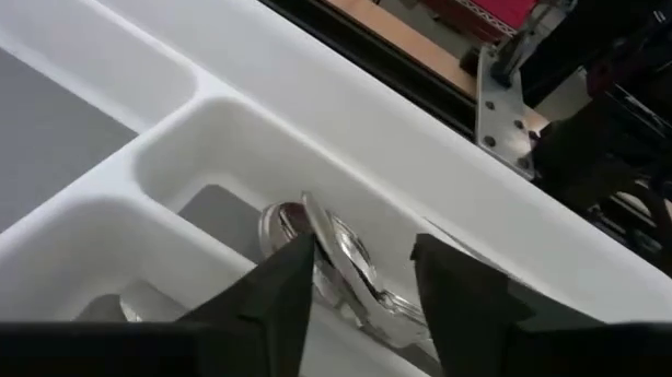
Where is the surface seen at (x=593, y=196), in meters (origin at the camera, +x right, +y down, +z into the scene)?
(0.185, 0.006, 0.252)

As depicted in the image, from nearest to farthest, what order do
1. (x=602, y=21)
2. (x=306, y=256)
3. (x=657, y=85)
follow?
(x=306, y=256), (x=657, y=85), (x=602, y=21)

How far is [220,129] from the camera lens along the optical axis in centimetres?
14.4

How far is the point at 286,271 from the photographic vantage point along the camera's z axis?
78 millimetres

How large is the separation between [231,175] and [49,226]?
0.240 feet

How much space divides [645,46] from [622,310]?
152 millimetres

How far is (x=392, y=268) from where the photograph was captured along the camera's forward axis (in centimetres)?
15.7

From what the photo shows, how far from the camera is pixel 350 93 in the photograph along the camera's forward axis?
17.8 cm

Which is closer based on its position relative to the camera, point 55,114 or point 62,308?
point 62,308

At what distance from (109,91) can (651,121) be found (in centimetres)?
29.8

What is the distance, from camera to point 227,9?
0.563 feet

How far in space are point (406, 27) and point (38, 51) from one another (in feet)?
1.024

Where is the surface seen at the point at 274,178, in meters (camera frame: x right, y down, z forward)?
(-0.026, -0.004, 0.150)

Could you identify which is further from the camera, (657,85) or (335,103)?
(657,85)

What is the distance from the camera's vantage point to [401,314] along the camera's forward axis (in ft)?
0.404

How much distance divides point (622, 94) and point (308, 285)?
239mm

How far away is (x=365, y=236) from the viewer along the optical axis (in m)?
0.151

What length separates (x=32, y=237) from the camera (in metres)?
0.086

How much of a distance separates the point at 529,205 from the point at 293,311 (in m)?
0.156

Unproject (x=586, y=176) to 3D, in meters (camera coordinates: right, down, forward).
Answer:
(0.173, -0.008, 0.244)

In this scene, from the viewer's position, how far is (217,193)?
0.153 m

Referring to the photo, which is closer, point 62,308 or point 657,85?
point 62,308

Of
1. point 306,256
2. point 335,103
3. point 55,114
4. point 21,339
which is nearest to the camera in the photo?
point 21,339
